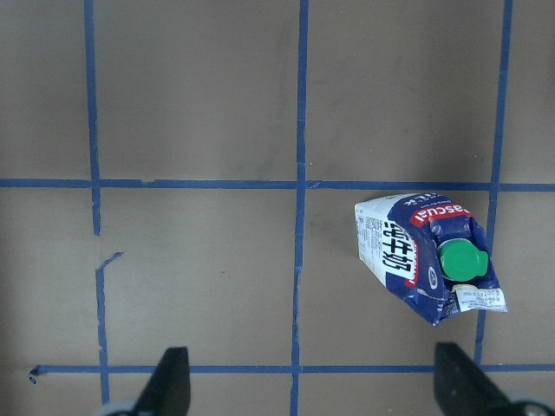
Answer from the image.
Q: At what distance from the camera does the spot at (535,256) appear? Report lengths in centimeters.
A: 50.8
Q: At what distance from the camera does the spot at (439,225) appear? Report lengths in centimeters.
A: 32.1
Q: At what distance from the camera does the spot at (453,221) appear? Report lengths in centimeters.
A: 32.2
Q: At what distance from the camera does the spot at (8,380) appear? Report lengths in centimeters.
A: 51.5
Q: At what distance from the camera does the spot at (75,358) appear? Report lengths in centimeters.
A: 51.2
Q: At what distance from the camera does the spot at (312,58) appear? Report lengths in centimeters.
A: 46.6
